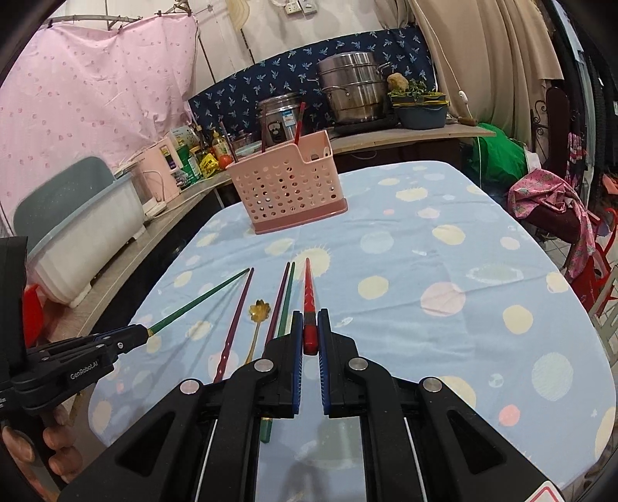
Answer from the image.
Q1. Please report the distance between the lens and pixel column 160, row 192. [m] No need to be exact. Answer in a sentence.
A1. The range from the camera to pixel column 160, row 192 is 0.77 m.

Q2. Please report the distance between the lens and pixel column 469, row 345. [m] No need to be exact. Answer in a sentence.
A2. The range from the camera to pixel column 469, row 345 is 0.17 m.

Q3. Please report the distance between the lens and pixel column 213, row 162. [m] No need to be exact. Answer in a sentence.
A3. The range from the camera to pixel column 213, row 162 is 1.09 m.

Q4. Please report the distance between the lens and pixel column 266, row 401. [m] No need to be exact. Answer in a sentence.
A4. The range from the camera to pixel column 266, row 401 is 0.07 m.

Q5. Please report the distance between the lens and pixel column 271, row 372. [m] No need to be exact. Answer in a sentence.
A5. The range from the camera to pixel column 271, row 372 is 0.07 m.

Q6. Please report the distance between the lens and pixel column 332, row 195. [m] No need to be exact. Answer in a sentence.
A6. The range from the camera to pixel column 332, row 195 is 0.42 m.

